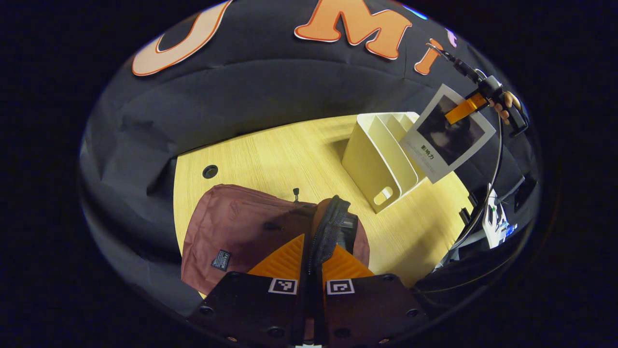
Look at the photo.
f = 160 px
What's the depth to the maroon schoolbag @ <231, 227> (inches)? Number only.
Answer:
10.5
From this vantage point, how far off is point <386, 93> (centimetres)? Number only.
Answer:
54.3
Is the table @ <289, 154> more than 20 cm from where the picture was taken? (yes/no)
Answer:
yes
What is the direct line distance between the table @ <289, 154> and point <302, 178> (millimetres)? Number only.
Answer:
111
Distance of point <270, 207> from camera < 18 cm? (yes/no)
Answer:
no
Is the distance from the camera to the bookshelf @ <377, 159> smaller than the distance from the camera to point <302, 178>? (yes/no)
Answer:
yes
